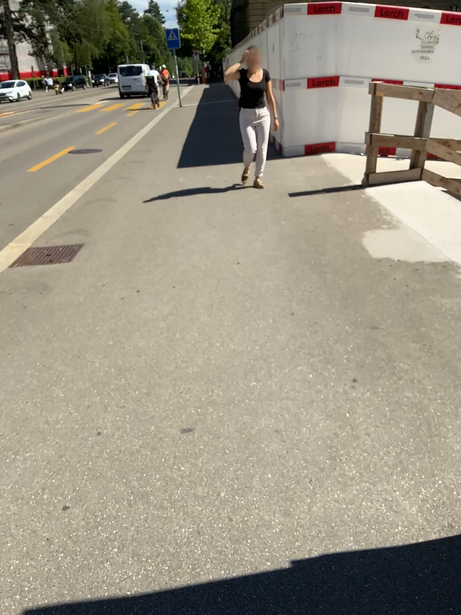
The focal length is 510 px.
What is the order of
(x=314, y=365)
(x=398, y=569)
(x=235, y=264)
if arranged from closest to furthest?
(x=398, y=569) < (x=314, y=365) < (x=235, y=264)

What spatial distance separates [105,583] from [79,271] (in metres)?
2.92

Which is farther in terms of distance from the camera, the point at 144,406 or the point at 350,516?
the point at 144,406

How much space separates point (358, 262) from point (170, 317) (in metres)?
1.51

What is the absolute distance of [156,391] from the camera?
248cm

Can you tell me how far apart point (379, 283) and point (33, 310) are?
2.35 metres

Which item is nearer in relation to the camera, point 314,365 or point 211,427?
point 211,427

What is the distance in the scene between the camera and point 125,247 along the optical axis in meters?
4.55

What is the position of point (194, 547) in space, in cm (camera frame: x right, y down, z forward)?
(-12, 78, 165)

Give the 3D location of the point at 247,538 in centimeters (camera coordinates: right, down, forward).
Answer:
(5, 76, 167)

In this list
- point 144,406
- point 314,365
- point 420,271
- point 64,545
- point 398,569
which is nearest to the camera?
point 398,569

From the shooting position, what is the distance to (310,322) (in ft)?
9.89

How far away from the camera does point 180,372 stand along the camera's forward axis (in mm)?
2623

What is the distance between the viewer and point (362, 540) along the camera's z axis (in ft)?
5.37

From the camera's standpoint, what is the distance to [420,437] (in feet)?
6.72

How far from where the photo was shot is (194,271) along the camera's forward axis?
390cm

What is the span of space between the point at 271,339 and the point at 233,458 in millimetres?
974

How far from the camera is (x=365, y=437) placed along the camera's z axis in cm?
207

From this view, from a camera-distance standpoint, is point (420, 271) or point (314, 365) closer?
point (314, 365)

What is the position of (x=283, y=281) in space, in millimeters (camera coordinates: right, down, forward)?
(366, -173, 3611)

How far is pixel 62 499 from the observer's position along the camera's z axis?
1887mm

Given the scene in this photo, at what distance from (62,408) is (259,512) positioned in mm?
1122

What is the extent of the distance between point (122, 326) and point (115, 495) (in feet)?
4.59
